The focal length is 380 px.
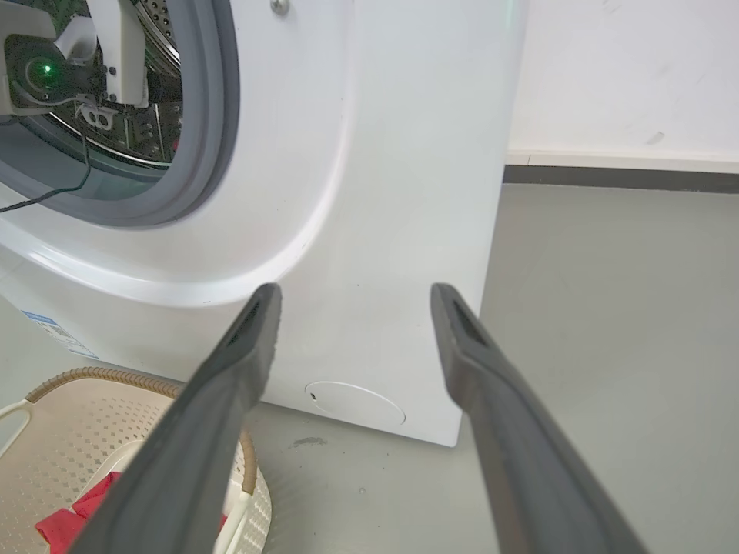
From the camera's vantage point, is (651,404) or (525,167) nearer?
(651,404)

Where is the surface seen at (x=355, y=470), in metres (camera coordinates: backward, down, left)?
(-0.460, 0.237, 0.018)

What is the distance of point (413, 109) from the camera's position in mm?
165

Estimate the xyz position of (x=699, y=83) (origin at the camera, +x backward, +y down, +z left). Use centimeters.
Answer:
(-60.7, -31.4, -53.5)

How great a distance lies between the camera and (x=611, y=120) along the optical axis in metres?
0.690

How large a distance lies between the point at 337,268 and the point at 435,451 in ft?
1.056

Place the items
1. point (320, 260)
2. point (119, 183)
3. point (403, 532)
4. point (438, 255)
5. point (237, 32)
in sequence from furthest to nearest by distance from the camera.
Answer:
point (403, 532)
point (119, 183)
point (320, 260)
point (438, 255)
point (237, 32)

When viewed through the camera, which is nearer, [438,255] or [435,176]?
[435,176]

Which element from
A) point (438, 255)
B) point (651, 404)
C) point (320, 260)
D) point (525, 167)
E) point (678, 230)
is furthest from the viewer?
point (525, 167)

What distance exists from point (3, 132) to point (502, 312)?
64.5cm

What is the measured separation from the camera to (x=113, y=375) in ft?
1.325

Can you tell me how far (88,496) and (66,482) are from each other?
8.5 centimetres

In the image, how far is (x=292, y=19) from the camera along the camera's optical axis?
0.546ft

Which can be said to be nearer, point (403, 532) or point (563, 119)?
point (403, 532)

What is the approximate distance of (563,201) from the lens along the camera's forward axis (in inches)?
30.06

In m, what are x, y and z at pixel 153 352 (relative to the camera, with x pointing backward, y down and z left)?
(-0.471, 0.097, 0.279)

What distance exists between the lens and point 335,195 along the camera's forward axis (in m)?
0.211

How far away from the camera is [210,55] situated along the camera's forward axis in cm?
18.6

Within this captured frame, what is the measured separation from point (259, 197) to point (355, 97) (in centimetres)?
11.3

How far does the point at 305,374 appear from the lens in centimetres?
39.6

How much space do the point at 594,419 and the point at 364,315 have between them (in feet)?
1.201

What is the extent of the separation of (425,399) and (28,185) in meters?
0.416

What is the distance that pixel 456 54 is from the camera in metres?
0.145
